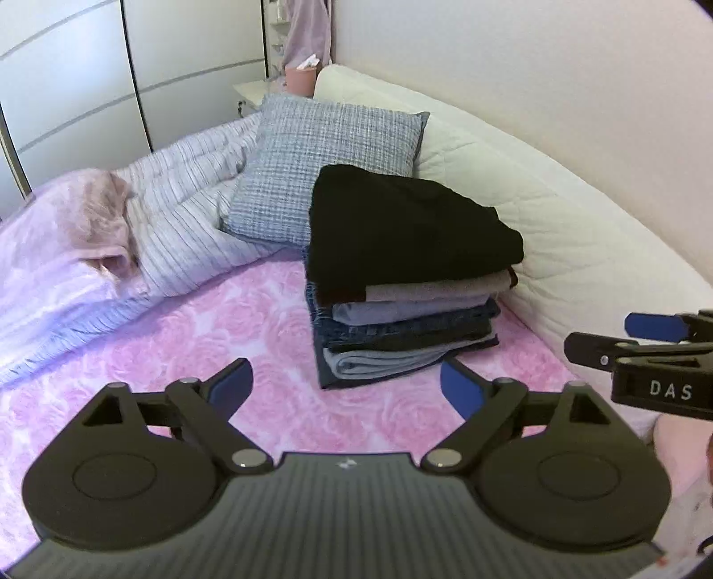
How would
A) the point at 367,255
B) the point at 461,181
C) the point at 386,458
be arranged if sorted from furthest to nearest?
the point at 461,181 → the point at 367,255 → the point at 386,458

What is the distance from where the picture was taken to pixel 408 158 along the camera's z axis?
69.6 cm

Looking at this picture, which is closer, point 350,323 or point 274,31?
point 350,323

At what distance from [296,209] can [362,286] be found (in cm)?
30.5

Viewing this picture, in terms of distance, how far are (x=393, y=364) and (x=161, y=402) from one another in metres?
0.479

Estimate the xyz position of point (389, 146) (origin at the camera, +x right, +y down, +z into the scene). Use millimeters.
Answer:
(88, -306, 676)

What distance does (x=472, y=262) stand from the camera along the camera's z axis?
42.5cm

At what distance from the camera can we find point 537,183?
54.6 centimetres

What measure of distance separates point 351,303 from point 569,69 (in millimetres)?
677

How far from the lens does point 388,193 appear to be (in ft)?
1.564

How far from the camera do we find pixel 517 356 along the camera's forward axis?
1.881 ft

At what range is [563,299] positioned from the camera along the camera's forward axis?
0.519 metres

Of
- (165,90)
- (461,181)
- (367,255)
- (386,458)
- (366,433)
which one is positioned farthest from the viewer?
(165,90)

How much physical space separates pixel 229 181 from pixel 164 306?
38.3 cm

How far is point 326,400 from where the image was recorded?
1.803 feet

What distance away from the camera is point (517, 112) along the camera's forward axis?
0.662 meters

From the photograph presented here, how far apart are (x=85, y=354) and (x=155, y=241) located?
1.034 ft

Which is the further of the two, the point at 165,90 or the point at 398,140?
the point at 165,90

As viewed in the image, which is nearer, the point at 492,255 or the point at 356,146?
the point at 492,255

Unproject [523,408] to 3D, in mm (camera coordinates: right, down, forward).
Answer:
(50, 35, 82)

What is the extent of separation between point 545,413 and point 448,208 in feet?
1.427

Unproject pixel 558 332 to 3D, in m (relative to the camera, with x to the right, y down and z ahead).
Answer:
(0.399, 0.086, 0.541)

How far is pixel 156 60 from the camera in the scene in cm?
121.2
